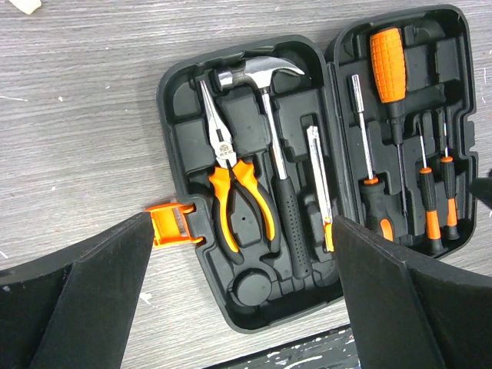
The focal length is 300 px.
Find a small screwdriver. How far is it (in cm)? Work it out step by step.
Location: (427, 187)
Edge pixels: (419, 122), (436, 253)
Size in pixels = √((436 - 419)² + (253 - 122)²) = 132 px
Real size ≈ 14.4 cm
Depth = focal length × real size / size in pixels = 300 × 14.4 / 132 = 32.7 cm
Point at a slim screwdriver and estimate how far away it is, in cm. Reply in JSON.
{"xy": [448, 174], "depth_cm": 31.3}
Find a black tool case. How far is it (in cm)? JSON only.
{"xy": [258, 295], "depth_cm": 29.4}
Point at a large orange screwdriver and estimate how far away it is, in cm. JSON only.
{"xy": [387, 48], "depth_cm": 26.1}
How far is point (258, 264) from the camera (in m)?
0.29
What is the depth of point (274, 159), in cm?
26.7
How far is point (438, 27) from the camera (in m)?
0.28
